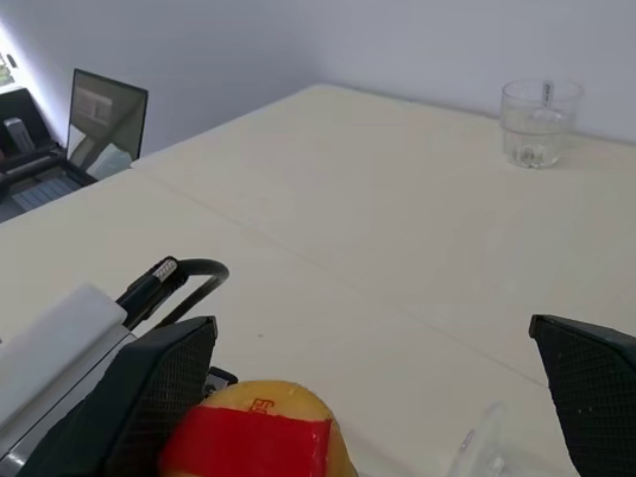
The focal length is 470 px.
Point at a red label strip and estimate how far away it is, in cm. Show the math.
Location: (268, 452)
Edge pixels: (168, 443), (325, 461)
Size in pixels = sqrt((325 - 168)^2 + (461 - 443)^2) = 158 px
Physical size ≈ 2.4 cm
Depth = focal length * physical size / size in pixels = 470 * 2.4 / 158 = 7.1 cm
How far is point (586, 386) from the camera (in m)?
0.082
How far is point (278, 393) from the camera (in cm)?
7.6
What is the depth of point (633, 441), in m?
0.070
